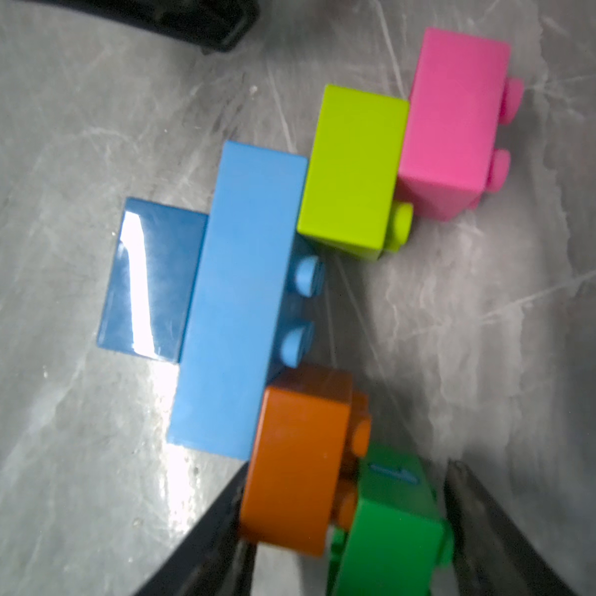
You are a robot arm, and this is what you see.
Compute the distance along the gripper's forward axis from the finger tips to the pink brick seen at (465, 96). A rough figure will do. Close to 2 centimeters.
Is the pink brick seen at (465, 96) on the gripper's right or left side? Easy: right.
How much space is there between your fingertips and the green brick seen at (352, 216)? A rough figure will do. About 7 centimeters.
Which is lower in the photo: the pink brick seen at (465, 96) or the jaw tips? In the photo, the jaw tips appear lower than the pink brick seen at (465, 96).
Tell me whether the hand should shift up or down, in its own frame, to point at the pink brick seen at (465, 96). Go up.
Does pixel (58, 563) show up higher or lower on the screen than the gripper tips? Pixel (58, 563) is lower in the image.
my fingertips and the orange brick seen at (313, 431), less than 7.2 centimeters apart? Yes.
